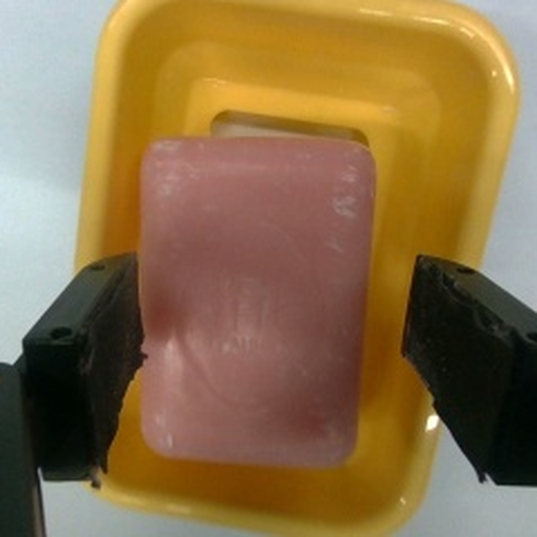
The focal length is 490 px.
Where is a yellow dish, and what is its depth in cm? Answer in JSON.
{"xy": [388, 72], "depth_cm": 11.9}
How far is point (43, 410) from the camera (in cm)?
6.7
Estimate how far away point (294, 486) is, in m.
0.13
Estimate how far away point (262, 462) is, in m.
0.10
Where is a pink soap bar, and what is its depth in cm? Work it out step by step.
Position in the image: (256, 204)
Opposite edges: (249, 465), (258, 140)
Size in the image = √((258 − 249)² + (465 − 140)²) = 325 px
True size ≈ 6.4 cm
Distance = focal length × true size / size in the image = 490 × 6.4 / 325 = 9.6 cm
